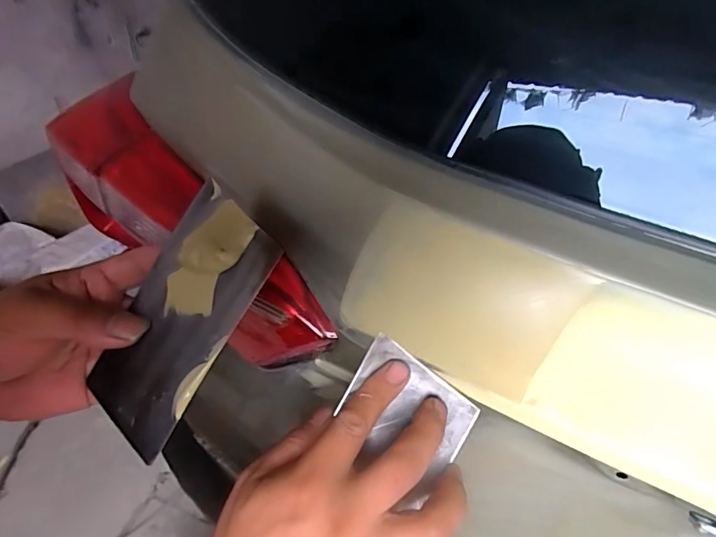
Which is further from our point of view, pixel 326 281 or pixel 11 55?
pixel 11 55

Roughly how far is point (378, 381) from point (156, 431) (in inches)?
4.69

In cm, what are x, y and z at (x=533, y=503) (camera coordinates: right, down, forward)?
(14.0, 18.7, 35.9)

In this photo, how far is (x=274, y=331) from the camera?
1.075 ft

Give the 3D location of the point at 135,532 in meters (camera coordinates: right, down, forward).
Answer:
(-0.582, 0.693, 1.223)

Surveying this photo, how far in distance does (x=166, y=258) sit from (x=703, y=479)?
0.30 metres

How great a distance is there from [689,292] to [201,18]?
37.5cm

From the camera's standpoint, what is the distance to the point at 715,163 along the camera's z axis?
105.9 cm

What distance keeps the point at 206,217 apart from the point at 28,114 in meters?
1.85

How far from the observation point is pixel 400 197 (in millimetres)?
264

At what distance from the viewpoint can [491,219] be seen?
24.5cm

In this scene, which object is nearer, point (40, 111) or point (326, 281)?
point (326, 281)

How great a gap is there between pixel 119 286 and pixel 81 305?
2.5 cm

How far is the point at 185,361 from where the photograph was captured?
0.783ft

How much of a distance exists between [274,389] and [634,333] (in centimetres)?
29.3

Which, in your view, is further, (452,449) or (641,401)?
(452,449)

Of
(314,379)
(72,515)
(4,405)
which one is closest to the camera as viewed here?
(4,405)

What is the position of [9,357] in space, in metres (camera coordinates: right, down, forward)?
(-0.179, 0.045, 0.241)

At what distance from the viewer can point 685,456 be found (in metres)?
0.22

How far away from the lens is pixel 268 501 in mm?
232

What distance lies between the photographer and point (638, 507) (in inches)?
12.53

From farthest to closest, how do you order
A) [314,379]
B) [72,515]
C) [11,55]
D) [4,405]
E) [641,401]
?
1. [11,55]
2. [72,515]
3. [314,379]
4. [4,405]
5. [641,401]

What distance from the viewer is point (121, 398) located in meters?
0.25
